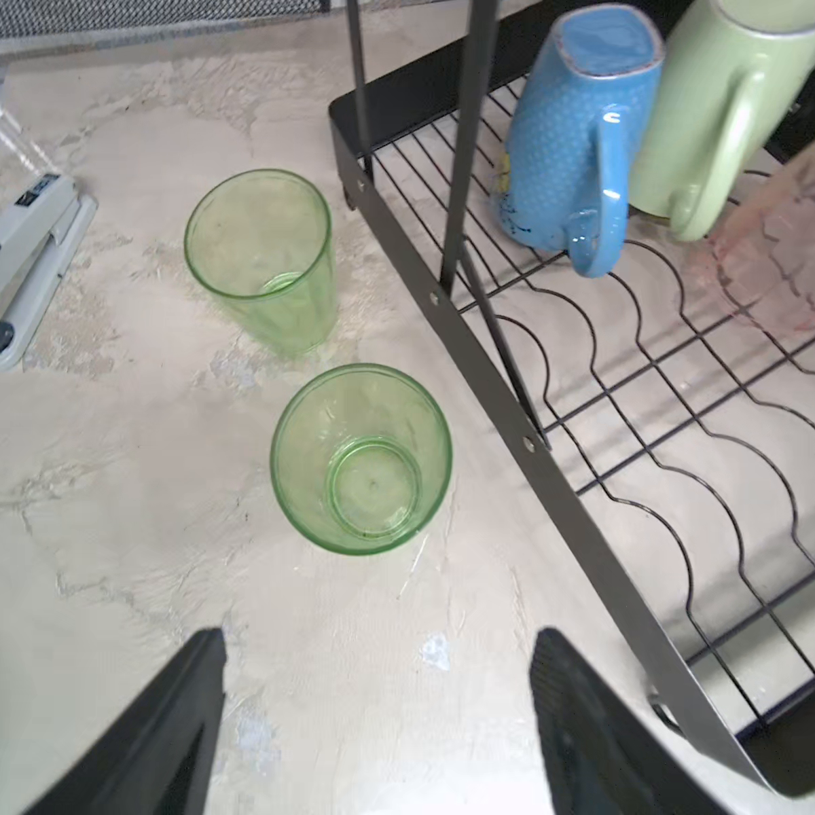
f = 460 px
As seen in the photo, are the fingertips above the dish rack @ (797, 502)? No
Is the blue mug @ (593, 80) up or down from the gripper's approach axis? Up
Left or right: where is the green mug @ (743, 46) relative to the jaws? Right
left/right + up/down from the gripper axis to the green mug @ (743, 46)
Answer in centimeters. Right 18.5 centimeters; up 13.2 centimeters
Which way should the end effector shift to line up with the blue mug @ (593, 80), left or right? Right
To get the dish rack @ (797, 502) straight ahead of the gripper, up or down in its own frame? Down
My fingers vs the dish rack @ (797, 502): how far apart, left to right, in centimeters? Right 23.7 centimeters
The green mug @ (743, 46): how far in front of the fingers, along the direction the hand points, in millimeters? 219 millimeters
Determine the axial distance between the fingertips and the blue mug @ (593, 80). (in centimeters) 20.0 centimeters
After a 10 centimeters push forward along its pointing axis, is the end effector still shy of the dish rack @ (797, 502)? Yes
